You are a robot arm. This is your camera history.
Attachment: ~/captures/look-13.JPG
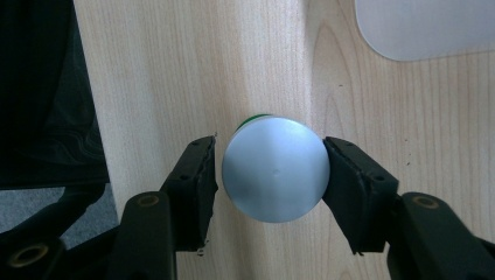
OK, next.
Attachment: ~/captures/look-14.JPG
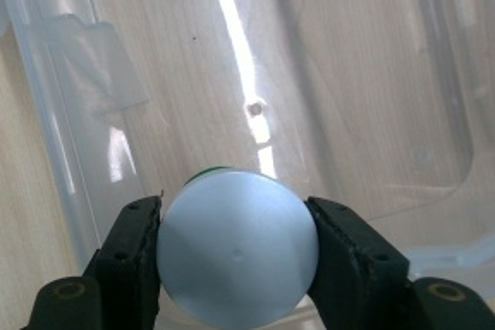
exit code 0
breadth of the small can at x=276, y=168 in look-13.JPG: 38 millimeters
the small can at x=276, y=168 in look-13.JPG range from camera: 87 millimeters
